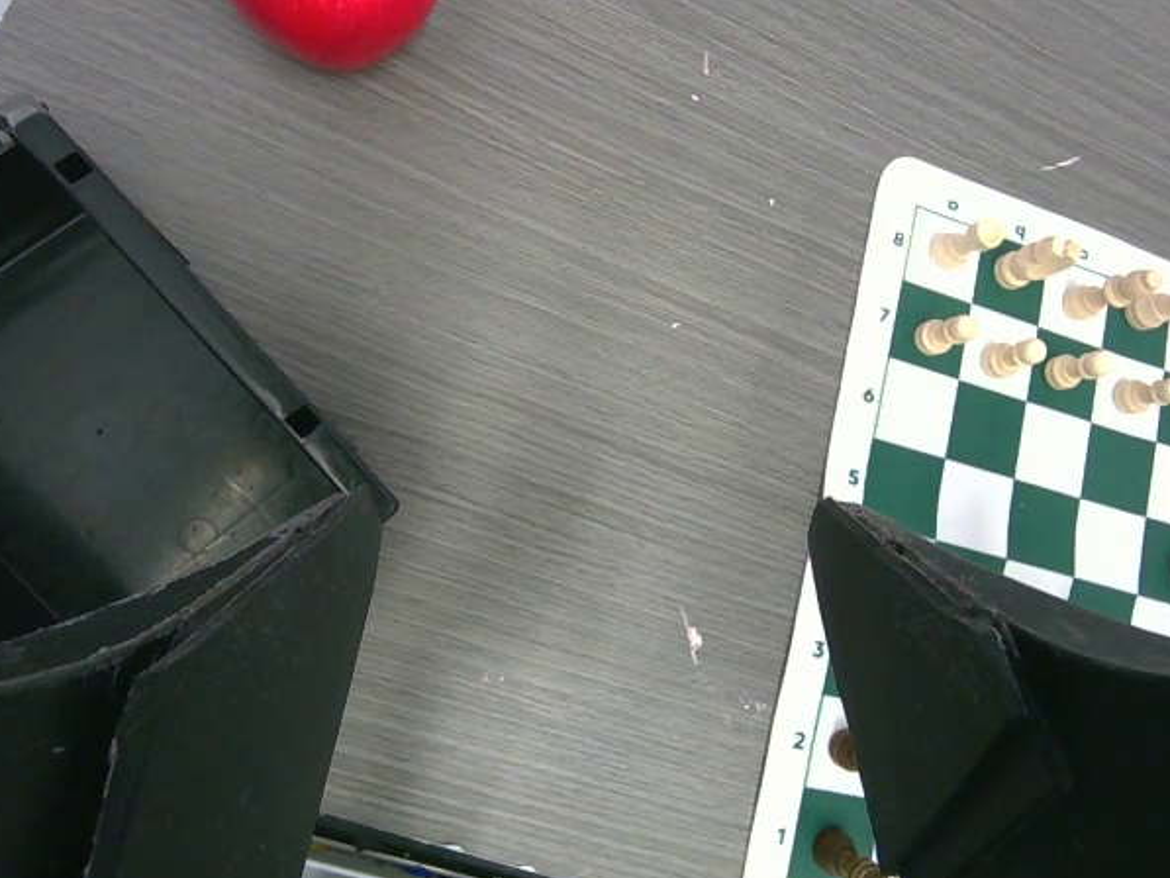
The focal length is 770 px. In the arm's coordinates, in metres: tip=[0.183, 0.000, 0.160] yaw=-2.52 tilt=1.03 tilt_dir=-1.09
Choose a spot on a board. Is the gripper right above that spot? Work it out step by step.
Board: pixel (1072, 494)
Where the gripper would land: (512, 526)
Gap right in the image: about 0.256 m
Gap up in the image: about 0.014 m
Image right, in the arm's axes = (cos(yaw), sin(yaw)) = (cos(-2.52), sin(-2.52)) = (-0.813, -0.582)
Image up, in the arm's axes = (-sin(yaw), cos(yaw)) = (0.582, -0.813)
Move = gap right * image right + gap up * image up = 0.256 * (-0.813, -0.582) + 0.014 * (0.582, -0.813) = (-0.200, -0.160) m
Goal = tip + move = (0.183, 0.000) + (-0.200, -0.160) = (-0.017, -0.160) m
Length of the move = sqrt((-0.200)^2 + (-0.160)^2) = 0.256 m
Lined up (within 0.02 m)? 0.256 >= 0.02, so no
